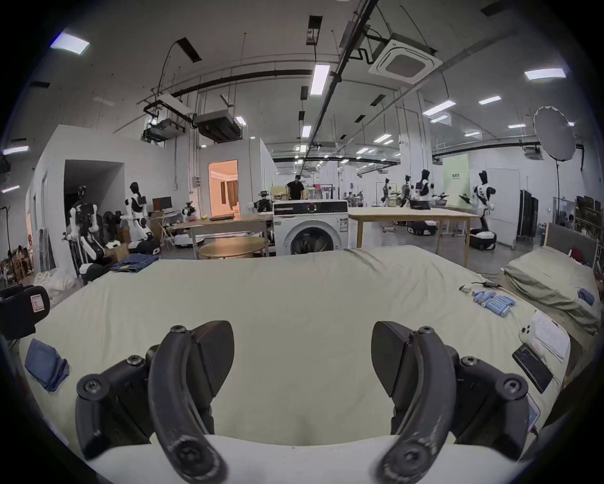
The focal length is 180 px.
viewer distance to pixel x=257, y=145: 5.57 metres
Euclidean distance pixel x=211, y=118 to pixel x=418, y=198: 5.92 metres
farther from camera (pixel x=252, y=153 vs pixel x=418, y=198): pixel x=252, y=153
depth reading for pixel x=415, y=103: 4.51 metres
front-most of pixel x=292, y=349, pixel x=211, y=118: pixel x=292, y=349
